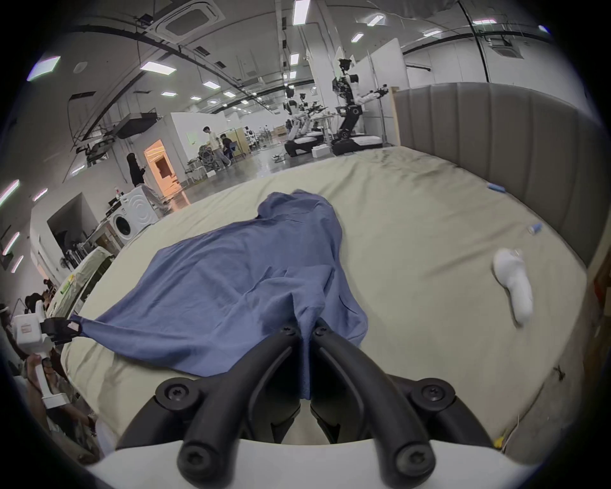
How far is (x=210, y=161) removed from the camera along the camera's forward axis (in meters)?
5.52

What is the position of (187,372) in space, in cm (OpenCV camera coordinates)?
(-15.1, 16.4, 16.3)

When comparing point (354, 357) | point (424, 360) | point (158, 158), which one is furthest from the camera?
point (158, 158)

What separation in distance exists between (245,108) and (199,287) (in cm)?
821.8

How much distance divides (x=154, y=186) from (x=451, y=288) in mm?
8692

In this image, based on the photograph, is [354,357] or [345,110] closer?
[354,357]

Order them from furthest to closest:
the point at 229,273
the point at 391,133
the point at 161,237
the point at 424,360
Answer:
the point at 391,133 → the point at 161,237 → the point at 229,273 → the point at 424,360

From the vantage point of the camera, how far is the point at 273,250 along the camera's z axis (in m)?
0.34

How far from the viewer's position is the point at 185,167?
5733mm

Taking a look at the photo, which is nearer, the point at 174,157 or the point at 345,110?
the point at 345,110

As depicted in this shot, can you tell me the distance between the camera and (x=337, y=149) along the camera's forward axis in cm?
221.0

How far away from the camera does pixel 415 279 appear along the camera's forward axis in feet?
0.77

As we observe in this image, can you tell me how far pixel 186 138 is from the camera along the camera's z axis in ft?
17.25

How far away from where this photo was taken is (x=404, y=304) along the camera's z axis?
20.9 cm

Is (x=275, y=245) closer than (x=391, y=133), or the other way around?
(x=275, y=245)

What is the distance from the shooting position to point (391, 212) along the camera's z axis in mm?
378

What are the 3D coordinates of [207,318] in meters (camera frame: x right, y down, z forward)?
(-0.150, 0.112, 0.237)

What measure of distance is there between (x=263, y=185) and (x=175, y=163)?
24.524ft

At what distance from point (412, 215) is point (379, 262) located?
16.4 centimetres

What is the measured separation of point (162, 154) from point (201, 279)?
8.39 meters

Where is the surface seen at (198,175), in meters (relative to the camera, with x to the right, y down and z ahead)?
(-3.880, -2.521, 5.573)

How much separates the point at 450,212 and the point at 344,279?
30.5 centimetres

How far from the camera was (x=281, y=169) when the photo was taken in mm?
3192
